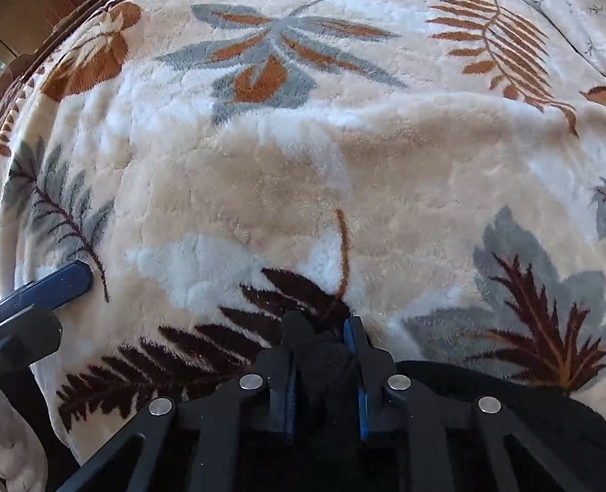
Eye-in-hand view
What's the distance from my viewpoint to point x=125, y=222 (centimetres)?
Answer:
~13.8 cm
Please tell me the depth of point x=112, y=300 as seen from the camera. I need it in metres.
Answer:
~0.131 m
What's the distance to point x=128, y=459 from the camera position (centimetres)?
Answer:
~5.0 cm
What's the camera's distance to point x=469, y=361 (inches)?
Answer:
~4.7 in
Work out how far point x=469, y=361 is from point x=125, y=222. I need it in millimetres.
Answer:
~188 mm
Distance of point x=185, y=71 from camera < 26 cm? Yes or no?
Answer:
Yes
